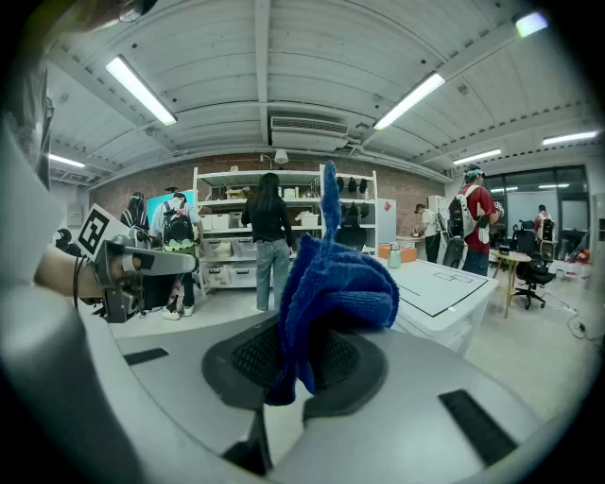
Now determine: point (387, 135) or point (203, 267), which is farther from the camera?
Answer: point (387, 135)
Now determine: point (382, 126) or point (192, 191), which is farther from the camera?
Answer: point (192, 191)
Now determine: point (401, 191) or point (356, 114), which is farther from the camera?
Answer: point (401, 191)
what's the real distance point (356, 114) to point (203, 267)
Answer: 3.53 metres
Quick check: how far is point (331, 125) from point (382, 126)?
Answer: 0.82 metres
For the log: distance between point (192, 191) and point (401, 191)?
Answer: 4.86 metres
Is point (331, 125) less than 4 metres away from where the picture was taken? (Y/N)
Answer: Y
